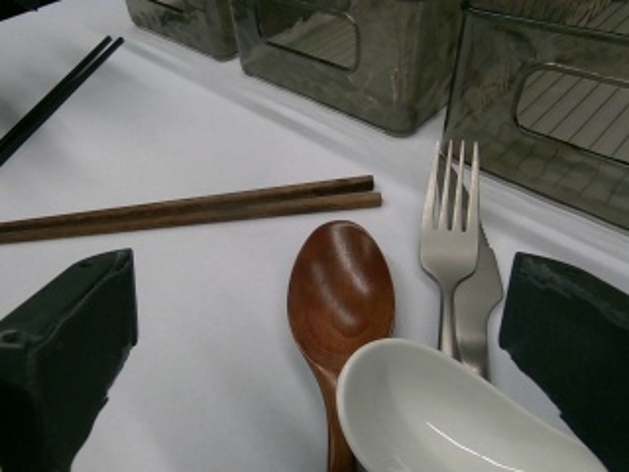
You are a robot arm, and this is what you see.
Q: Which of the two, the wooden spoon at pixel (339, 295) or the spot at (535, 195), is further from the camera? Reply in plain English.
A: Of the wooden spoon at pixel (339, 295) and the spot at (535, 195), the more remote from the camera is the spot at (535, 195).
Q: distance from camera to the spot at (455, 376), in cm? Reply in plain English.
A: From the lens, the spot at (455, 376) is about 13.2cm away.
Q: Is the spot at (384, 404) less than 7cm out from the lens? Write 1 for yes and 0 for no.
A: 0
Q: Guess how far the spot at (472, 207) is from the lens. [cm] Reply in plain English.
A: The camera sees the spot at (472, 207) at a depth of 19.5cm.
Q: Camera distance of the spot at (223, 136), in cm? Reply in plain English.
A: The depth of the spot at (223, 136) is 26.4cm.
Q: Could you estimate how far the spot at (173, 258) is from the camera, in cm? Reply in plain English.
A: The spot at (173, 258) is at a depth of 19.9cm.
Q: The spot at (429, 54) is how far from the camera, in cm? Reply in plain English.
A: The distance between the lens and the spot at (429, 54) is 22.3cm.
Q: What's the spatial distance between the spot at (173, 258) and the spot at (472, 207), in cm? Reply in plain English.
A: The direct distance between the spot at (173, 258) and the spot at (472, 207) works out to 13.9cm.
